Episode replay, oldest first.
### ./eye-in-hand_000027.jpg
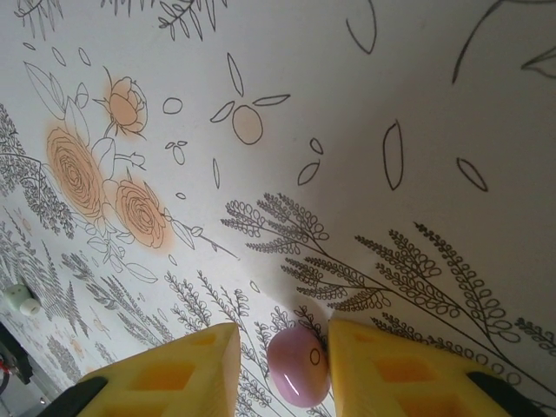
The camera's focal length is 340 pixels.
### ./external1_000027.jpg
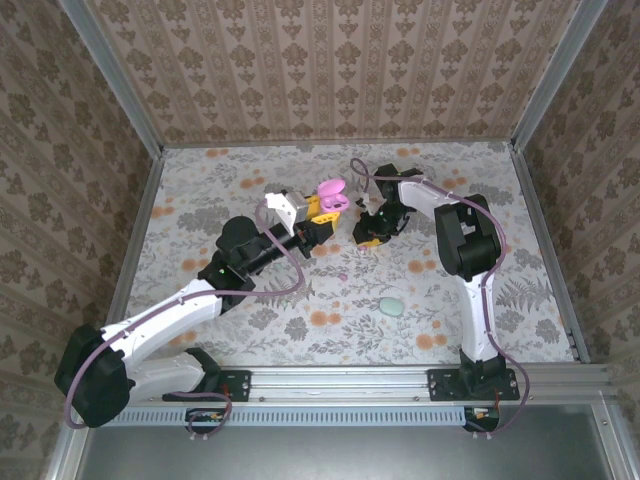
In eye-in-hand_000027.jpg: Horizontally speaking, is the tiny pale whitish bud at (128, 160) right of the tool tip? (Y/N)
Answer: N
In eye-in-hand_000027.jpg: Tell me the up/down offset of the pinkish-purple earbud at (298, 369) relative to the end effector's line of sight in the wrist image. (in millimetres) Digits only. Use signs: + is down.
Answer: 3
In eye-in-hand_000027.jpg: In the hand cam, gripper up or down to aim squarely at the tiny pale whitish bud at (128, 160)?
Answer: up
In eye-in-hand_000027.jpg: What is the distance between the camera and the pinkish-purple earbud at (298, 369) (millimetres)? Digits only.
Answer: 87
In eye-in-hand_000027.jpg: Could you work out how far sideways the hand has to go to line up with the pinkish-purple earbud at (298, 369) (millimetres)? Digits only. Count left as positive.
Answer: -3
